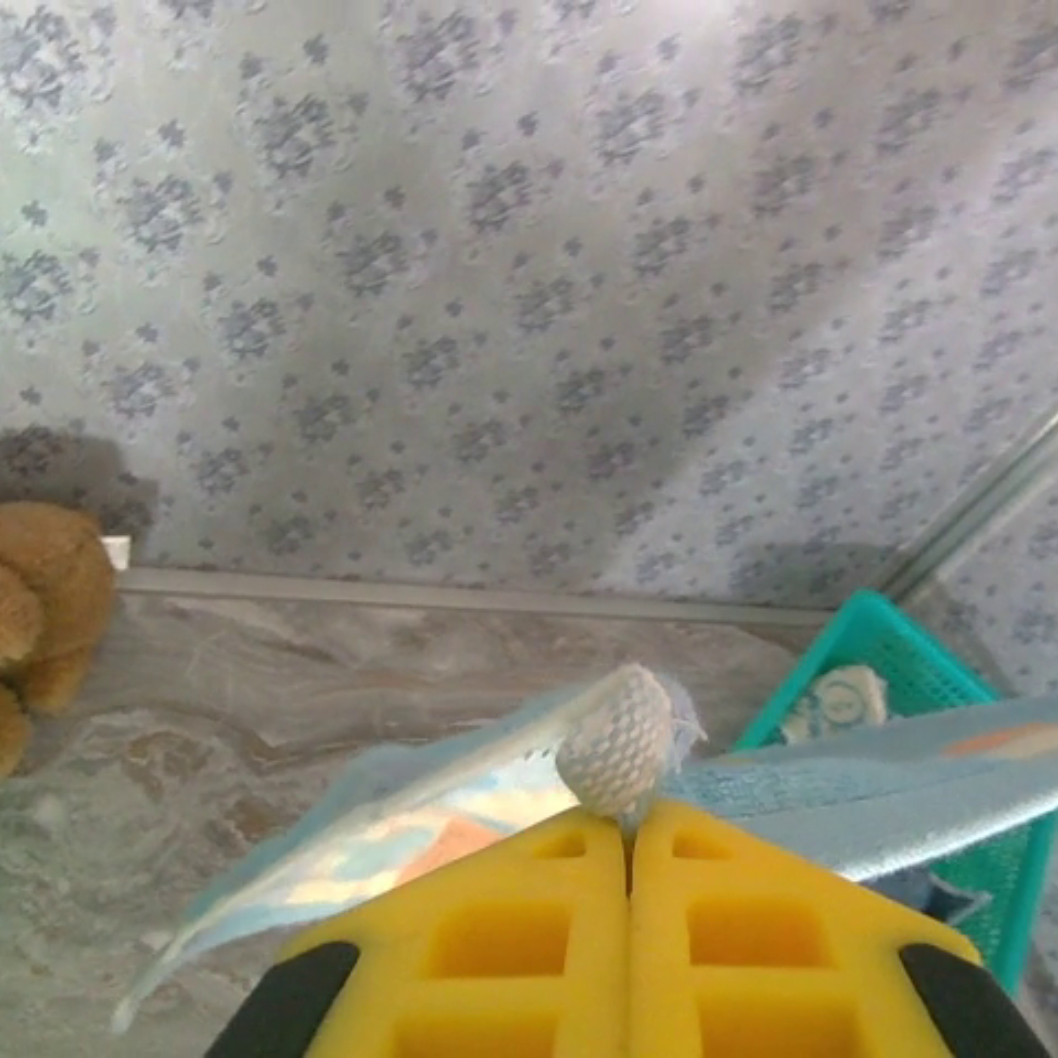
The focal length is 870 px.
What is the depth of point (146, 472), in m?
0.601
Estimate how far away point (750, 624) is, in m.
0.934
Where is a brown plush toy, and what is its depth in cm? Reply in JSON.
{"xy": [3, 583], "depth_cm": 47.2}
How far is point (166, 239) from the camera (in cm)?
48.1
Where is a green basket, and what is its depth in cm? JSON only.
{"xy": [871, 633], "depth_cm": 87.0}
